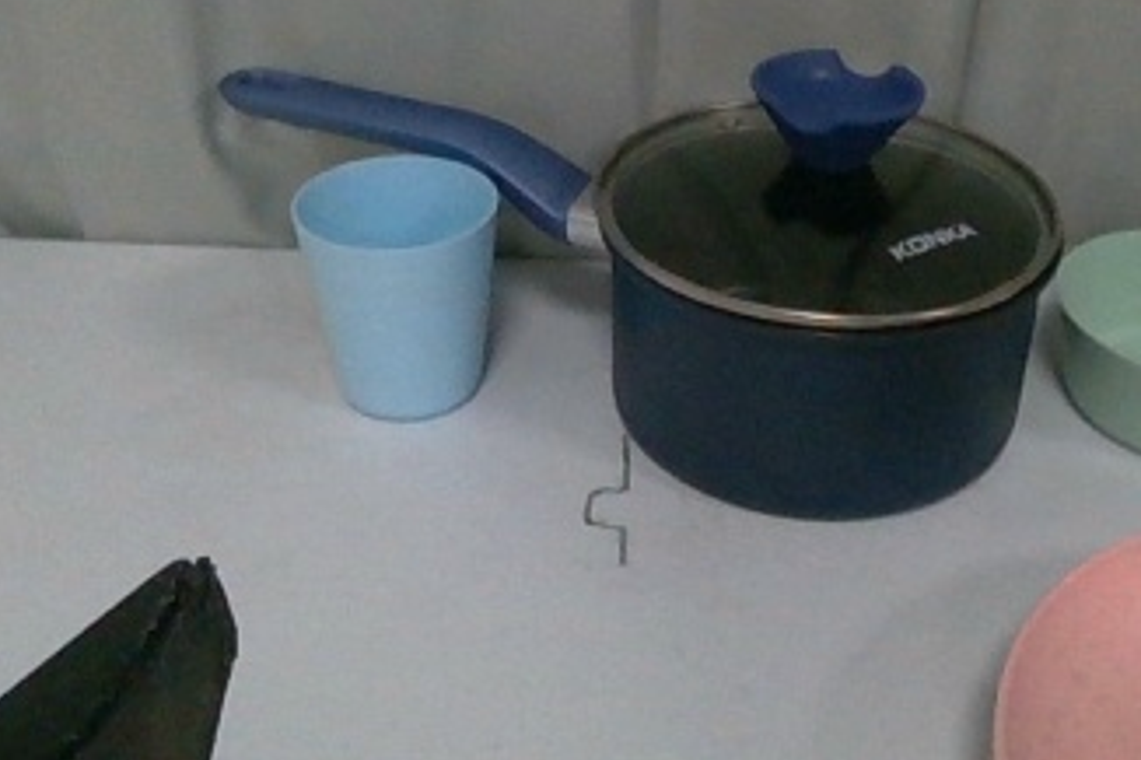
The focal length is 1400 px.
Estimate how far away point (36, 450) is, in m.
0.533
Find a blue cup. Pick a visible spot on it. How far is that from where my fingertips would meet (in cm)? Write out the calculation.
Where the fingertips would meet: at (766, 575), depth ≈ 10.2 cm
Blue cup: at (390, 327), depth ≈ 51.7 cm
Ahead = object depth − fingertip depth = 51.7 − 10.2 = 41.5 cm
Right of the fingertips ≈ -10.3 cm
Down from the fingertips ≈ -0.4 cm
Total distance = √(ahead² + right² + down²) = √(41.5² + (-10.3)² + (-0.4)²) = 42.8 cm
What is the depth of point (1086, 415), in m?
0.564
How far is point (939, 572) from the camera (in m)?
0.483
